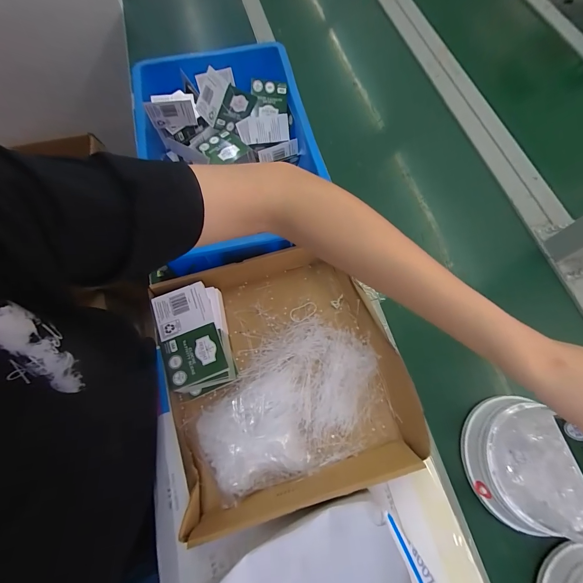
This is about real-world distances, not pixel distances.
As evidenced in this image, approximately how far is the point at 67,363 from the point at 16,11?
1295mm

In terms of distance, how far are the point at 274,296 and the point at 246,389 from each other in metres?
0.143

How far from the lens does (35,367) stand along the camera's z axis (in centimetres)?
22.6

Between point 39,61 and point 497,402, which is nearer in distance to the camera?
point 497,402

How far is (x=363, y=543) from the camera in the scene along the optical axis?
283 millimetres

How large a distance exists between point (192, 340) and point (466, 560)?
1.326 feet

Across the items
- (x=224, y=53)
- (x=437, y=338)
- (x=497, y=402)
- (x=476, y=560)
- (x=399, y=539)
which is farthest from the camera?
(x=437, y=338)

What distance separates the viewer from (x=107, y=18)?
83.0 centimetres

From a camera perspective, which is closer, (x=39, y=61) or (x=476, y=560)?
(x=476, y=560)

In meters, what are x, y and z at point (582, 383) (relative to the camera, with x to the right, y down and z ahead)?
(0.204, 0.064, 0.212)

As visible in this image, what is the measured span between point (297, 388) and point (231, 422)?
9.2 cm

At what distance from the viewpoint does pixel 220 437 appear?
0.367 meters

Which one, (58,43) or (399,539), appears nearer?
(399,539)

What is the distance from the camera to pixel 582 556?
0.336 metres

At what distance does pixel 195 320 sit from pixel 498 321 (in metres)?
0.328

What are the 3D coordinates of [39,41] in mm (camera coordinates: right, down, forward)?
(-809, -802, 968)

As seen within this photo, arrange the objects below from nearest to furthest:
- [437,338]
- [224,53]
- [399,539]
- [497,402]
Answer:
1. [399,539]
2. [497,402]
3. [224,53]
4. [437,338]

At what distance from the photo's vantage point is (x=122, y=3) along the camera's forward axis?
0.775 m

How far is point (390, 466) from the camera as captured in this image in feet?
1.103

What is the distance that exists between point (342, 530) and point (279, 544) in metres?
0.066

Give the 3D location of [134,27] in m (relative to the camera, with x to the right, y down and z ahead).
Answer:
(-0.420, -0.706, 0.806)

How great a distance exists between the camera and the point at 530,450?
356mm

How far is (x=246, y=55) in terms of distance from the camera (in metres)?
0.568
